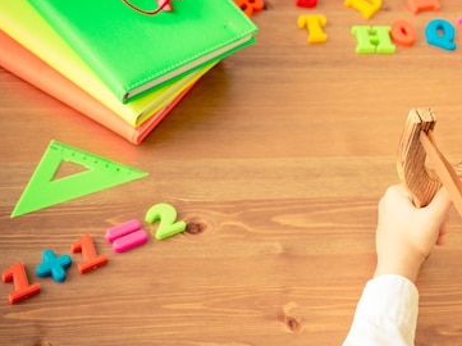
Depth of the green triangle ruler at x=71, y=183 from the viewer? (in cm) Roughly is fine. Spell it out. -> ninety centimetres
